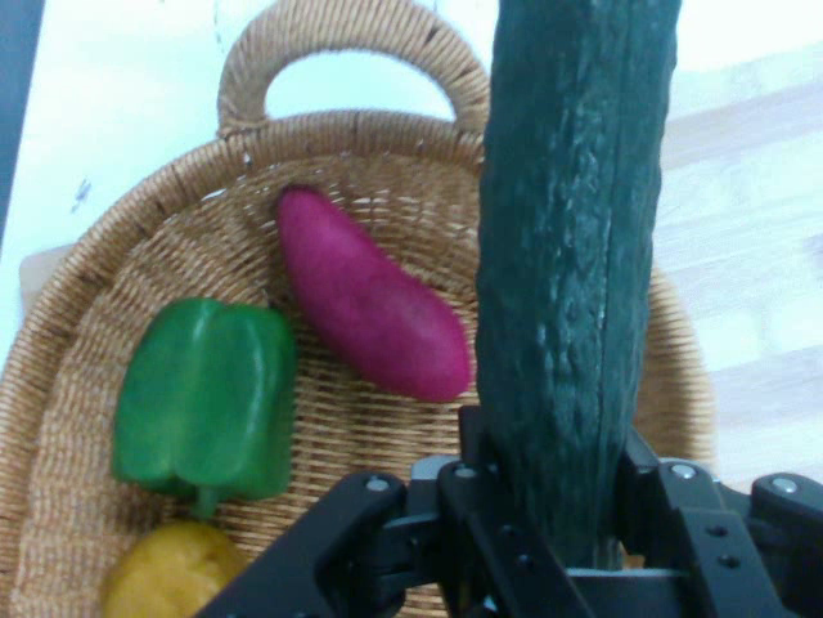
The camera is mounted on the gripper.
If you convert top-origin pixel y to y-up coordinates using y' = height - y, which has the smaller y', the cucumber or the green pepper near x=203, y=419?
the green pepper
Would a robot that believes the cucumber is further right than the green pepper near x=203, y=419 in this view be mistaken?
no
With the camera looking straight north, which compass direction, west or east, leads from the cucumber toward the yellow pepper near x=178, y=567?
west
Printing this photo line by line beginning at the top, would the yellow pepper near x=178, y=567 start printing later than the cucumber?
yes
In a re-render with exponential distance fog, which would show stronger contrast, the green pepper near x=203, y=419 or the cucumber?
the cucumber
After a quarter turn to the right, which edge would the green pepper near x=203, y=419 be closer to, the top or bottom?
top
